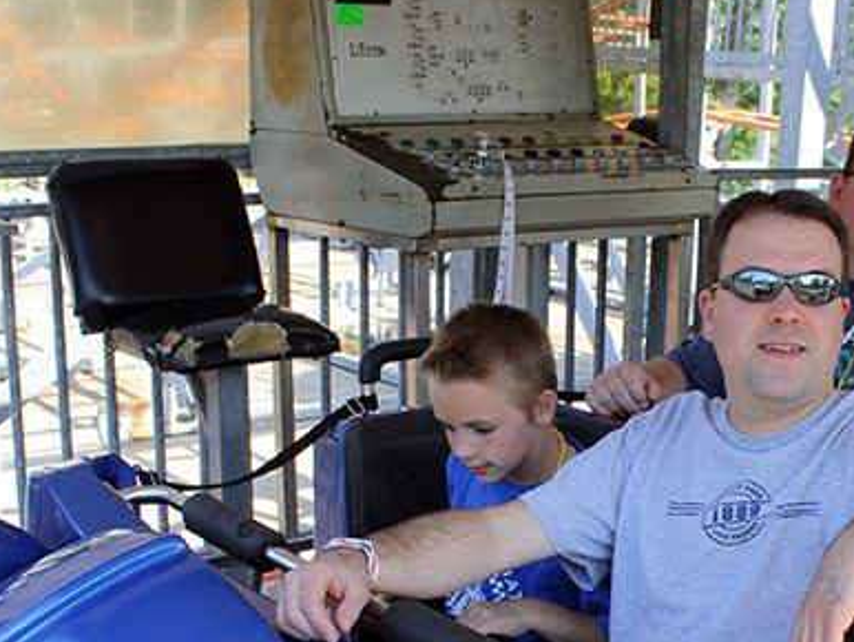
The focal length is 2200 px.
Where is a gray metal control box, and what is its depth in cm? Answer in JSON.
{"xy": [441, 94], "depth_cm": 470.7}
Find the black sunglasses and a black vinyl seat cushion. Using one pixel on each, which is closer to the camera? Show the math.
Black sunglasses: at (775, 284), depth ≈ 279.9 cm
Black vinyl seat cushion: at (222, 339), depth ≈ 393.2 cm
Depths: 279.9 < 393.2
Closer: black sunglasses
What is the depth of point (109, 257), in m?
4.047
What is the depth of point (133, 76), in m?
4.850
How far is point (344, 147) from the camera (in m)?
4.508
